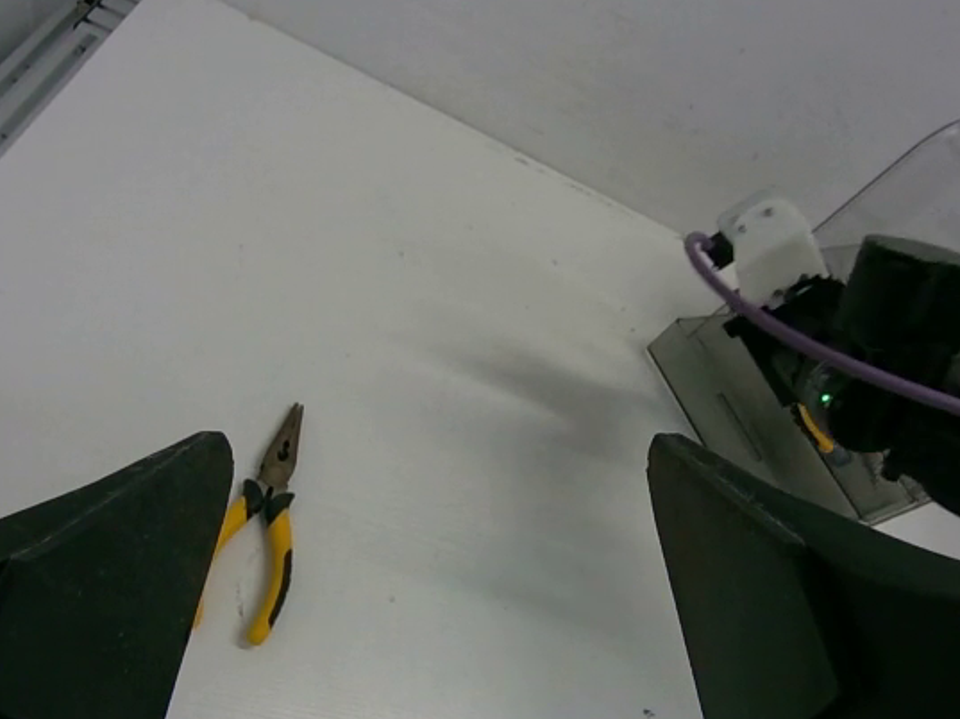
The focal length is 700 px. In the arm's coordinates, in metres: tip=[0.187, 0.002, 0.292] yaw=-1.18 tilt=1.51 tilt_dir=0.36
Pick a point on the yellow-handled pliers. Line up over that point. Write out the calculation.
Yellow-handled pliers: at (265, 498)
Going straight down, the gripper lands at: (214, 698)
Offset right in the picture ≈ 0.008 m
Offset up in the picture ≈ 0.118 m
Picture right, in the arm's axes = (cos(yaw), sin(yaw)) = (cos(-1.18), sin(-1.18)) = (0.381, -0.925)
Picture up, in the arm's axes = (-sin(yaw), cos(yaw)) = (0.925, 0.381)
Move = offset right × picture right + offset up × picture up = 0.008 × (0.381, -0.925) + 0.118 × (0.925, 0.381) = (0.112, 0.038) m
Goal = tip + move = (0.187, 0.002) + (0.112, 0.038) = (0.299, 0.040) m
Length of the move = √(0.112² + 0.038²) = 0.118 m
Lined up before the move (within 0.02 m)? 0.118 ≥ 0.02, so no
